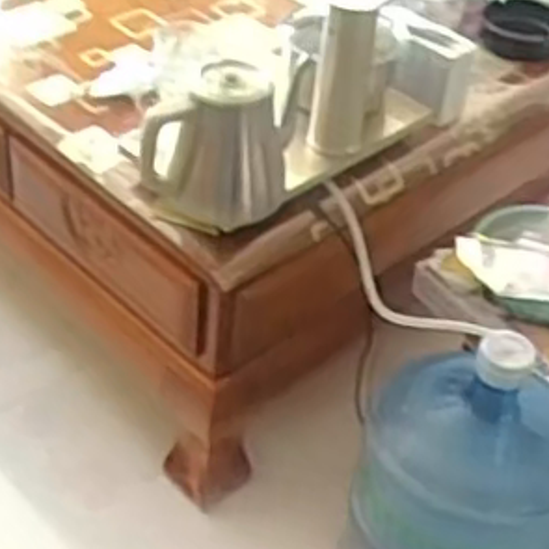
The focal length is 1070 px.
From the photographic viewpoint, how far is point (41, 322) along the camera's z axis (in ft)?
5.415

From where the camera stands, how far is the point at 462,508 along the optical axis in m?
1.122

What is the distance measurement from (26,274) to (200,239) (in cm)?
51.4

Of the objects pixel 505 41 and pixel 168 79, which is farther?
pixel 505 41

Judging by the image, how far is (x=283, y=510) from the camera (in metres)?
1.572

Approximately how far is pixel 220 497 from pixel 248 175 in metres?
0.565

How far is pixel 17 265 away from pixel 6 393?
9.34 inches

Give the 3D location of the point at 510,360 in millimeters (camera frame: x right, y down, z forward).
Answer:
(249, 90, 1139)

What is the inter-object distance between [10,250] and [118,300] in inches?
10.86

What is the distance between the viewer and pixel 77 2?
166.9 cm

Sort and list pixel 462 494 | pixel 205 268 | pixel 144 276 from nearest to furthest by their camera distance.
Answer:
pixel 462 494
pixel 205 268
pixel 144 276

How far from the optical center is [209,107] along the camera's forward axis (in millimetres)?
1112

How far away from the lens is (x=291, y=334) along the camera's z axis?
1414mm

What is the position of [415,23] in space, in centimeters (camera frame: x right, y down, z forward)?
(18.7, -33.4, 141.9)

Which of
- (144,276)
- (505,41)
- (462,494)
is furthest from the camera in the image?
(505,41)

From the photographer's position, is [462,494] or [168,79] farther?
[168,79]

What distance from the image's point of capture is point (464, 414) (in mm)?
1207

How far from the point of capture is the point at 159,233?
4.236ft

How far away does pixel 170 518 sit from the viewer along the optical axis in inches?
61.54

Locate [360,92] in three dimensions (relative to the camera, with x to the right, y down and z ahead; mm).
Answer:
(107, -229, 1340)

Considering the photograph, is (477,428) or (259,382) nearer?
(477,428)

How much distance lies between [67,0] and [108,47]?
16.7 cm

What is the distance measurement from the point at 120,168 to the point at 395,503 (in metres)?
0.514
